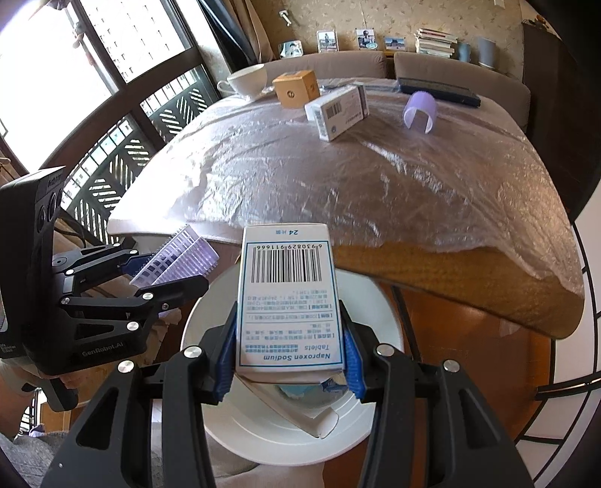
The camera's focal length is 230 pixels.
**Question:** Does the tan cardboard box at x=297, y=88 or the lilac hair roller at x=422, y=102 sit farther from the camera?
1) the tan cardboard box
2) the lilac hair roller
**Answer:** 1)

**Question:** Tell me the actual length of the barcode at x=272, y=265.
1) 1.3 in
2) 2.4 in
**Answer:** 1)

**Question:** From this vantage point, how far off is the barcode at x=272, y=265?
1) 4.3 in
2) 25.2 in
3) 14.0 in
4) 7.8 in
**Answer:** 1)

